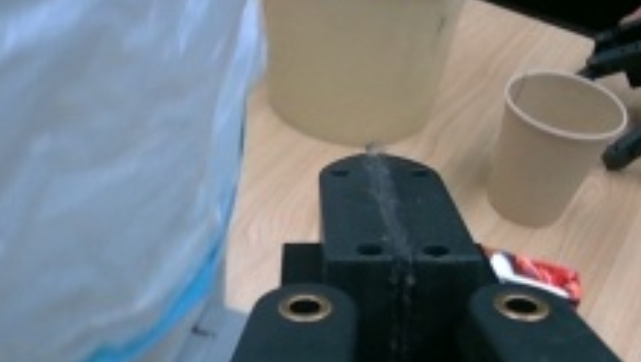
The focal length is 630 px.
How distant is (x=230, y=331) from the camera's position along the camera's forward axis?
304 millimetres

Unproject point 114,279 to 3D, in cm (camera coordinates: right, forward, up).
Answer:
(-5.4, 16.3, -2.6)

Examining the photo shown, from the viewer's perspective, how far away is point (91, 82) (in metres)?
0.131

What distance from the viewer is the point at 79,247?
0.149 meters

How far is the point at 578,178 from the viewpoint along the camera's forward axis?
396 mm

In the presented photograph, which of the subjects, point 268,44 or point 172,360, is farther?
point 268,44

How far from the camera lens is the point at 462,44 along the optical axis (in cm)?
60.9

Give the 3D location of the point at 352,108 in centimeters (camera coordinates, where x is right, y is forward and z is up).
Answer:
(2.3, 45.2, 5.1)

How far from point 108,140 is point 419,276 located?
0.280 feet

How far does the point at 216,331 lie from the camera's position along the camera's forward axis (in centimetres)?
30.3

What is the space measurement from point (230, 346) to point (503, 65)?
0.404m

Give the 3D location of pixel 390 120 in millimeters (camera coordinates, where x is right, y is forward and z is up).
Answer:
(51, 463, 44)

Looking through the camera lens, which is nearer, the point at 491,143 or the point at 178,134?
the point at 178,134

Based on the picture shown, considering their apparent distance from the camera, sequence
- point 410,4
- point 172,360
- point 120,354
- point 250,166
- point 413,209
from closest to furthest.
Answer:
point 413,209, point 120,354, point 172,360, point 410,4, point 250,166

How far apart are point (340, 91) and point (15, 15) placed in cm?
33.8

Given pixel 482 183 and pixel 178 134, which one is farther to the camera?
pixel 482 183

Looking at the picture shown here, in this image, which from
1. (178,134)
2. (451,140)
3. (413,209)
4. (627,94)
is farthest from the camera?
(627,94)

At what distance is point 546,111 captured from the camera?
0.428 m

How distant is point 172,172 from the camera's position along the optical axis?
0.537 ft

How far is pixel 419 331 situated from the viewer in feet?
0.286

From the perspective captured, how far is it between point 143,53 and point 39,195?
38 millimetres

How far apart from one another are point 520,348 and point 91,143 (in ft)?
0.340

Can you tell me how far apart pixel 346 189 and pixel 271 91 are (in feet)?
1.258
